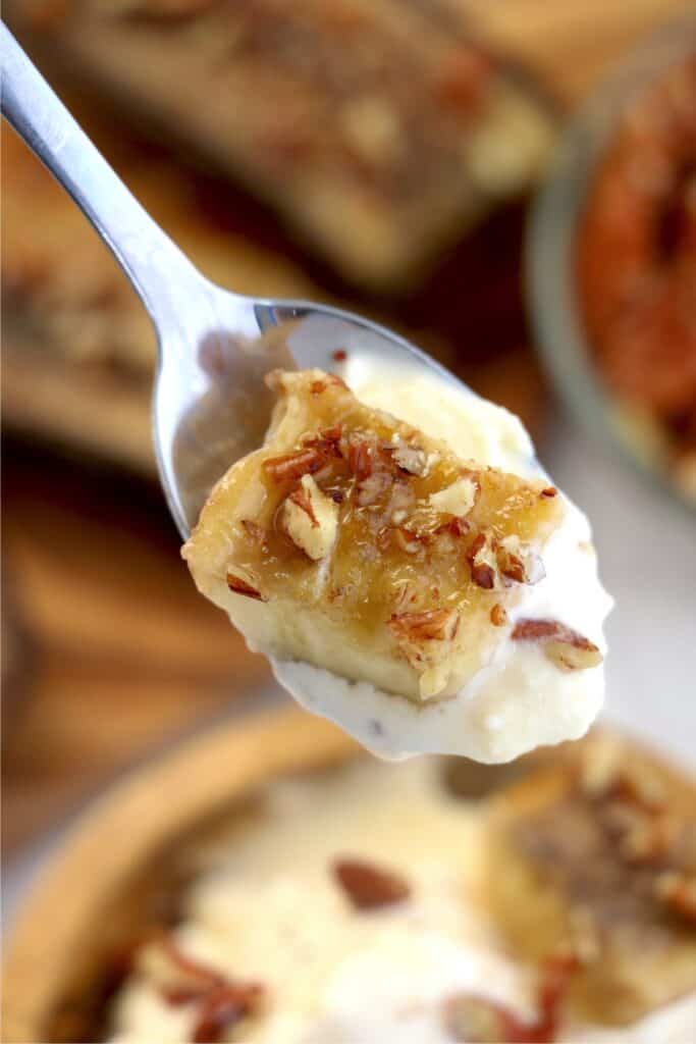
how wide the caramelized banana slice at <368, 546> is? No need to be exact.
1 inch
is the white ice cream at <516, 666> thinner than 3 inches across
yes
